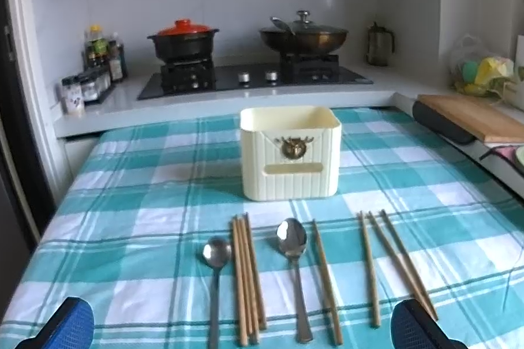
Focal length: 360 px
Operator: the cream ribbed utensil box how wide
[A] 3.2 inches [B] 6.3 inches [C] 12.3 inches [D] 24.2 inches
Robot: [B]
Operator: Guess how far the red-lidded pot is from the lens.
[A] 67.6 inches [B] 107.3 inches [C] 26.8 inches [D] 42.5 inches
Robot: [D]
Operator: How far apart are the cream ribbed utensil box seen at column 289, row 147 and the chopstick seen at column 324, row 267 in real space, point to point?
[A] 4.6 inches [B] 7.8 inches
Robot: [B]
